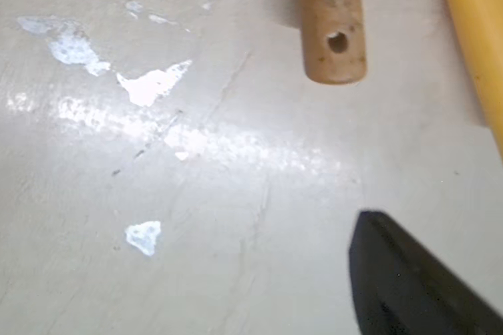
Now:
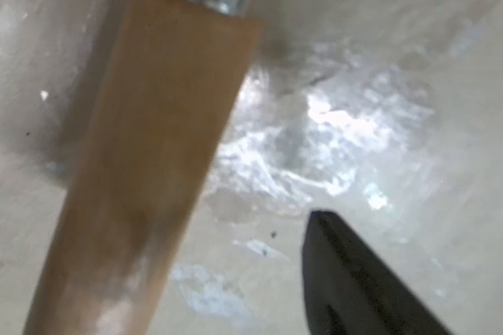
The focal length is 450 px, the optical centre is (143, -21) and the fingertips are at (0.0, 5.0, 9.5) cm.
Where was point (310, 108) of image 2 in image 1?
out of view
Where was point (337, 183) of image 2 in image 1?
out of view
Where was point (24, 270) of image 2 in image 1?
out of view
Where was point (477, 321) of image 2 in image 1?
[236, 27]
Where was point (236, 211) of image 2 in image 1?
out of view
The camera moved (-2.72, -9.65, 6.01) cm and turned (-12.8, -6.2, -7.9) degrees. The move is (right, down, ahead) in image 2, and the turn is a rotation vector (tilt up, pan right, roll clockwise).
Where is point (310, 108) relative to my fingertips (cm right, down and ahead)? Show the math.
In image 1: out of view, so can't triangulate
Estimated depth ≈ 9.1 cm
Right of the camera ≈ 3.4 cm
Down from the camera ≈ 2.4 cm
From the fingertips = (right, down, depth) − fingertips = (3.4, 2.4, 9.1) − (0.0, 5.0, 9.5) = (3.4, -2.6, -0.4) cm
Is that point where the fingertips would close? no
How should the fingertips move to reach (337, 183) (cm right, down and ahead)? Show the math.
In image 1: out of view, so can't triangulate
Estimated depth ≈ 9.9 cm
Right of the camera ≈ 4.3 cm
Down from the camera ≈ 4.2 cm
From the fingertips = (right, down, depth) − fingertips = (4.3, 4.2, 9.9) − (0.0, 5.0, 9.5) = (4.3, -0.8, 0.4) cm
Is that point where the fingertips would close? maybe
